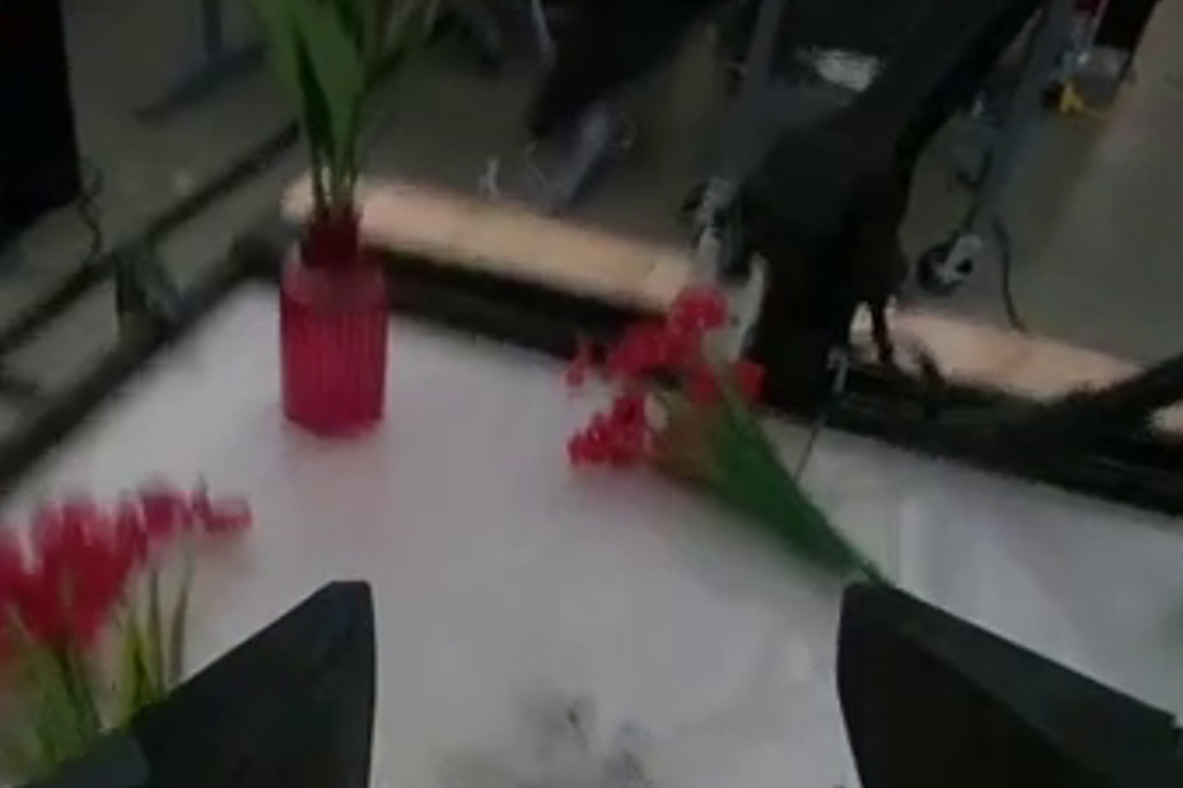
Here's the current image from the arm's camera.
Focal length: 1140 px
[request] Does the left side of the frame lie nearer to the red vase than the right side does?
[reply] yes
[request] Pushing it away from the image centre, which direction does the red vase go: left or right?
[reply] left
